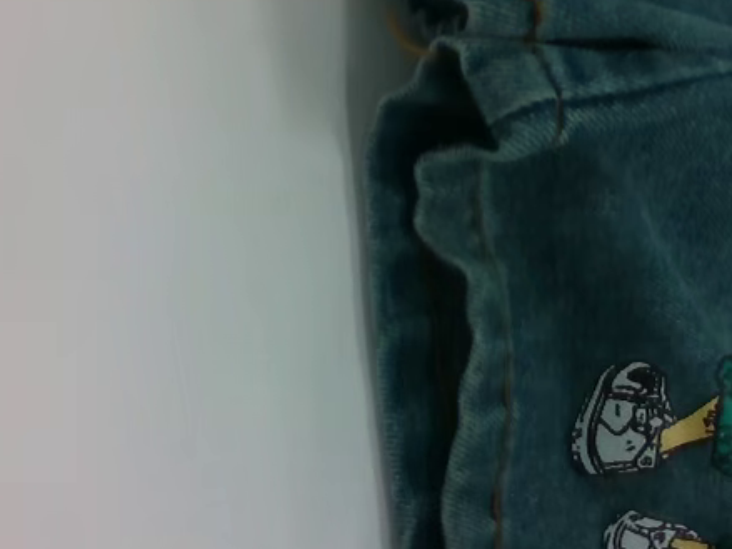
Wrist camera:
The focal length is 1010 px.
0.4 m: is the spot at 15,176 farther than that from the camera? No
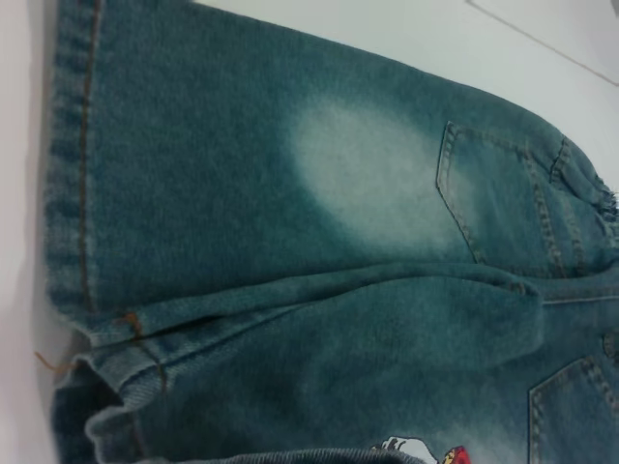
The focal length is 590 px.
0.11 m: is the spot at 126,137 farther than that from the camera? Yes
